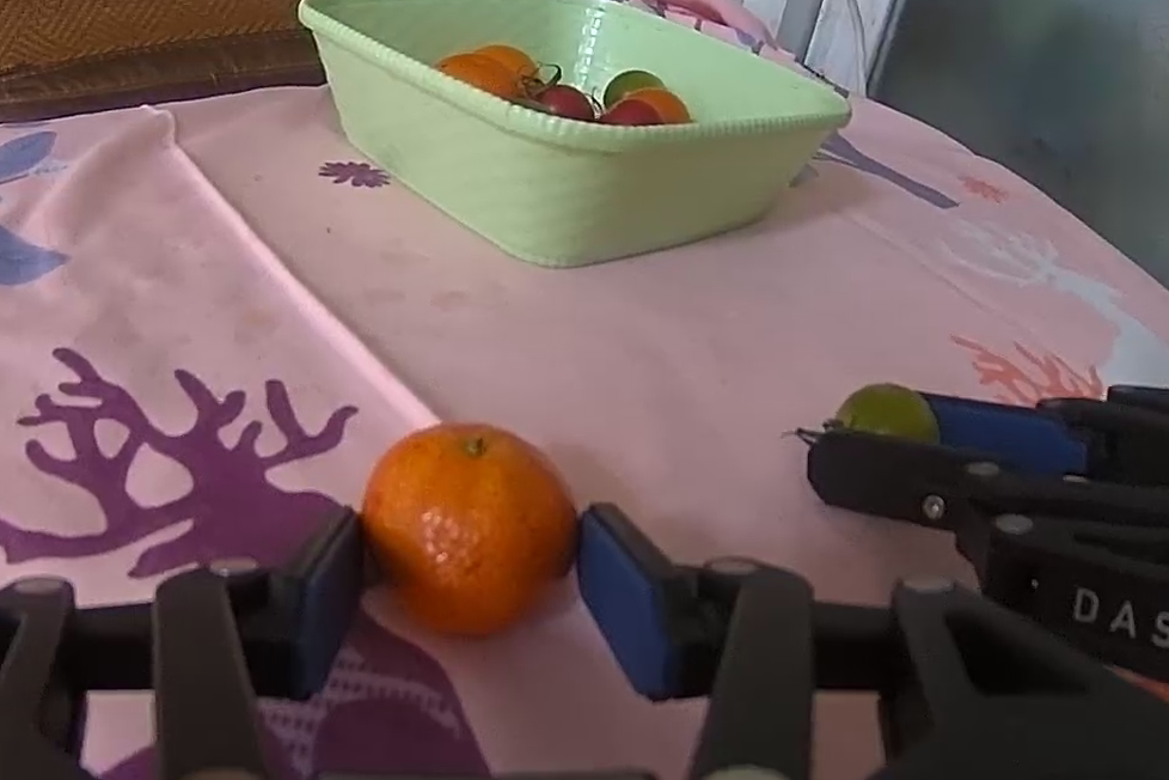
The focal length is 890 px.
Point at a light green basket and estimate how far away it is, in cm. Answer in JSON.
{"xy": [557, 190], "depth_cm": 25.6}
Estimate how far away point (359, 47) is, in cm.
28.2
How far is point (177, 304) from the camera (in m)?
0.231
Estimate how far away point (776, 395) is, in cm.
24.4
